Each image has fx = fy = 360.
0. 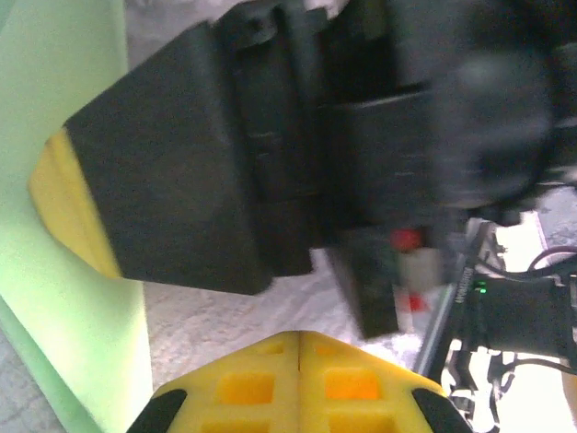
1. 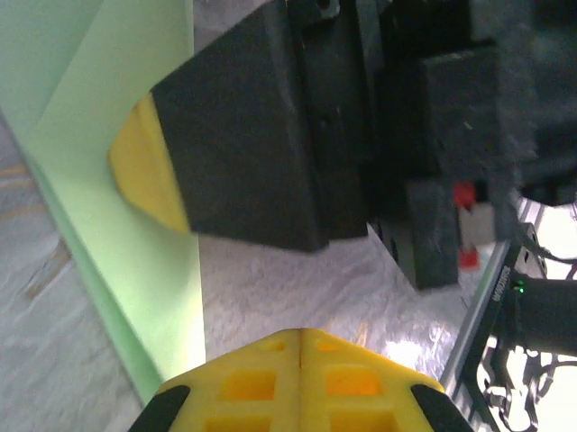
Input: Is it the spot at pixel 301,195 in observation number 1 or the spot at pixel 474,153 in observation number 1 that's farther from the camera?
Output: The spot at pixel 301,195 in observation number 1.
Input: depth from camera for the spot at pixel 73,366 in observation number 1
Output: Roughly 4.0 in.
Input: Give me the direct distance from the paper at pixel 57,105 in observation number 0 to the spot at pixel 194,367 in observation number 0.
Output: Roughly 4.0 in.
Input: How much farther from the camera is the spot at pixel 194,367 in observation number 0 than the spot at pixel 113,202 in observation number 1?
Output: 0.8 in.
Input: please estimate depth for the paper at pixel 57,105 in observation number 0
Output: Roughly 4.4 in.
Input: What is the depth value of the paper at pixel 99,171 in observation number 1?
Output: Roughly 4.4 in.
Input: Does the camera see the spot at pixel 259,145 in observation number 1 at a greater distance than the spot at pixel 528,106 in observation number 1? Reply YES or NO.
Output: YES.
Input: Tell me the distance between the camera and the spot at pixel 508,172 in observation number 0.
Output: Roughly 3.3 in.
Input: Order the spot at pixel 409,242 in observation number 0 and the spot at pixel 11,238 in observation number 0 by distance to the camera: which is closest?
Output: The spot at pixel 409,242 in observation number 0.
